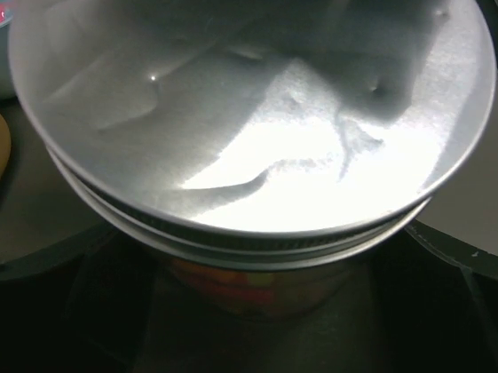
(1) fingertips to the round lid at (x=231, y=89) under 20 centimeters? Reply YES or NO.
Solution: YES
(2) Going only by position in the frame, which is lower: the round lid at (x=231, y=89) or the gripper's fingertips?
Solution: the gripper's fingertips
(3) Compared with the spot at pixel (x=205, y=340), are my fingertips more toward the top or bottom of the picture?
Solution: top
